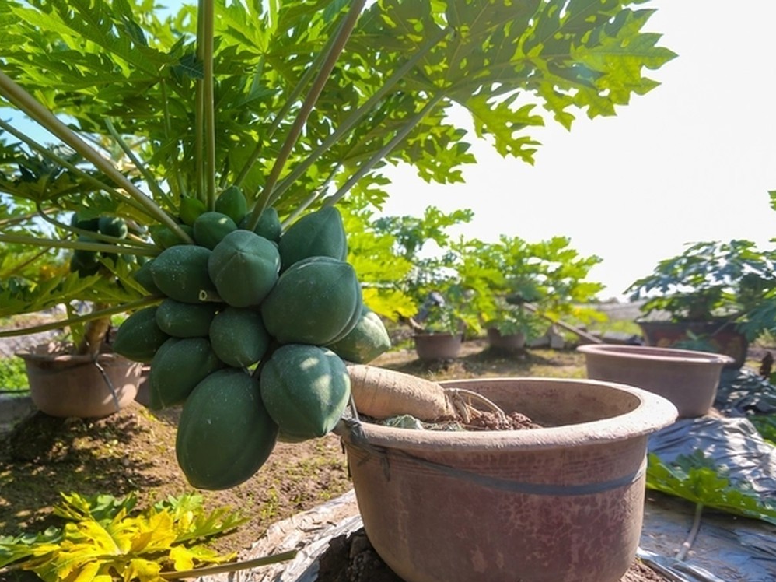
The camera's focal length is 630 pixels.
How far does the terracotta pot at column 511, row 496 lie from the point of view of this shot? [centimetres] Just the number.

113.5

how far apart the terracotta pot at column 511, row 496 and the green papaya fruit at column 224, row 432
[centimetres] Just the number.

54.6

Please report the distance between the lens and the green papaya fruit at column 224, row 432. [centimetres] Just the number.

94.5

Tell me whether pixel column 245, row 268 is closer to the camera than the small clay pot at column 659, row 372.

yes

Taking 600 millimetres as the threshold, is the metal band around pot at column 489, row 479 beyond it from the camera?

yes

